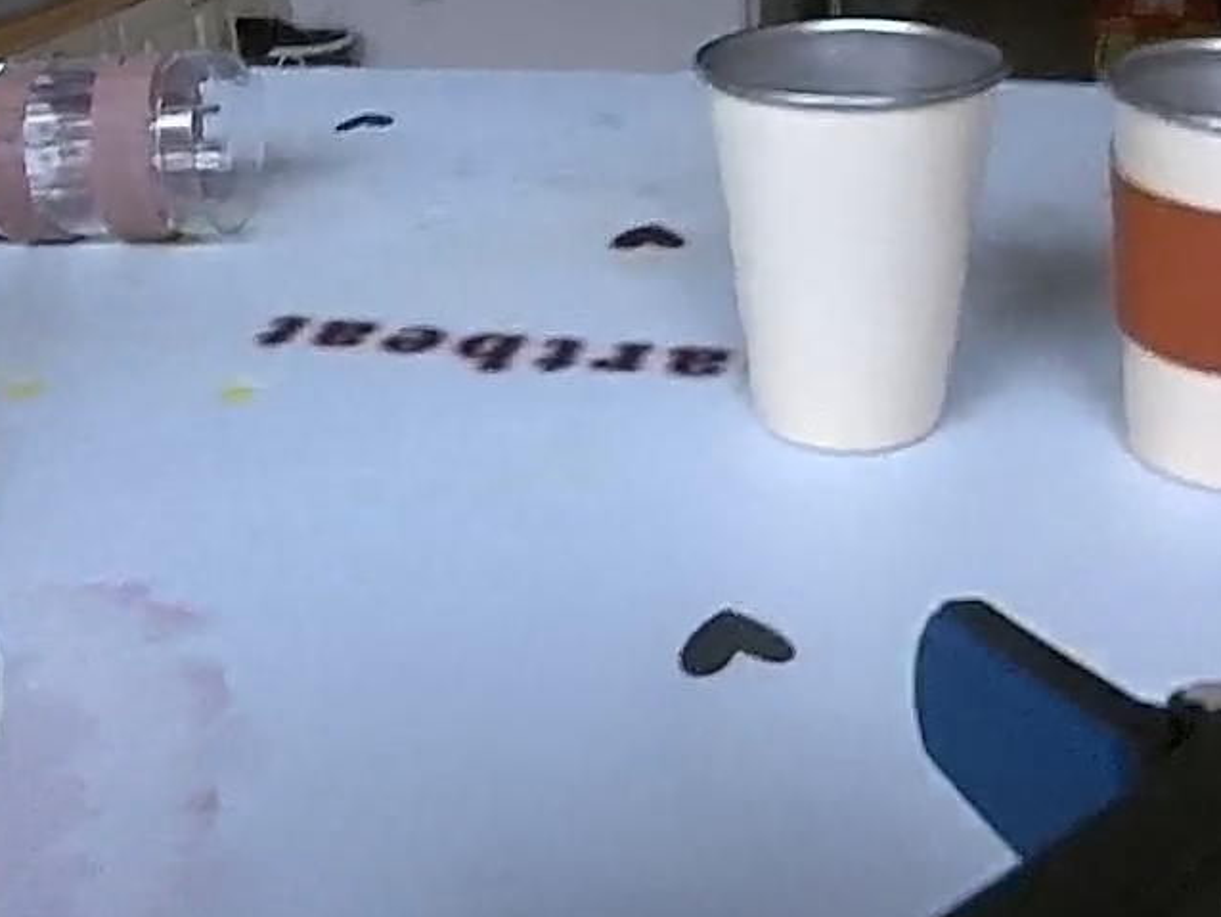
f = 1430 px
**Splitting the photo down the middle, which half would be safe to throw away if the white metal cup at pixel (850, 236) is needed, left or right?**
Left.

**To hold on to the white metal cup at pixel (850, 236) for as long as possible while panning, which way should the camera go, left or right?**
Right.

